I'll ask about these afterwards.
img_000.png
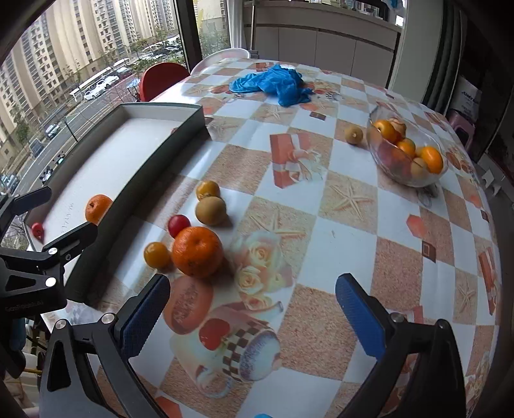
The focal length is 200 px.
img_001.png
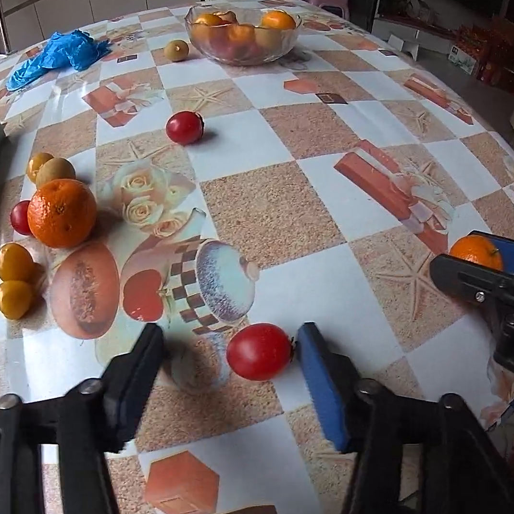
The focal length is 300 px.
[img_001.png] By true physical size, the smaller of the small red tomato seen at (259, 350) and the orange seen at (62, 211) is the small red tomato.
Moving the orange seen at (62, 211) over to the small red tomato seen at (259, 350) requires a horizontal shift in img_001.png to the right.
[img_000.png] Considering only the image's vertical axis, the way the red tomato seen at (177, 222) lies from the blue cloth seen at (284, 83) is down.
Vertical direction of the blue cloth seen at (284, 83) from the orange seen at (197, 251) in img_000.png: up
